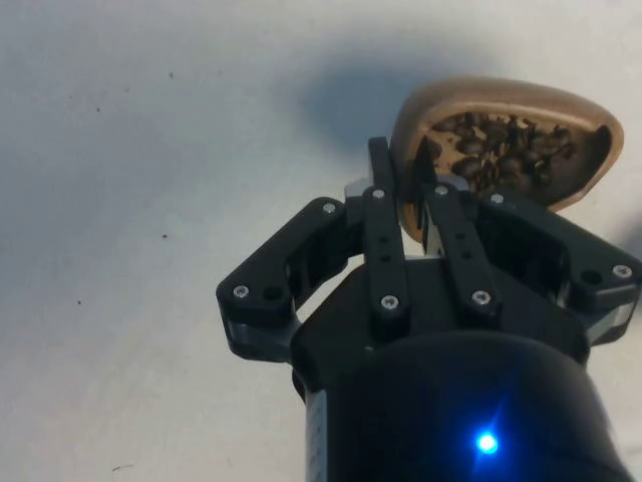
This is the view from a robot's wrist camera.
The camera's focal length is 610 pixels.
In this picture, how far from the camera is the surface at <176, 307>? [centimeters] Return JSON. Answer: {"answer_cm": 36.5}
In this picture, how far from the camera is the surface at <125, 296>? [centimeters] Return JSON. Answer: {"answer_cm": 35.4}
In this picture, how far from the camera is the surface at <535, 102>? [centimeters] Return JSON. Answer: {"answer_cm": 22.0}
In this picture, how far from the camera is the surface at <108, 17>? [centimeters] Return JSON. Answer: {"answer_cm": 25.5}
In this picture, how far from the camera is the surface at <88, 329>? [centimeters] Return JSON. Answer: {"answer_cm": 36.6}
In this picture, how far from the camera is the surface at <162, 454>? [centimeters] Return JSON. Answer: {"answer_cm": 45.7}
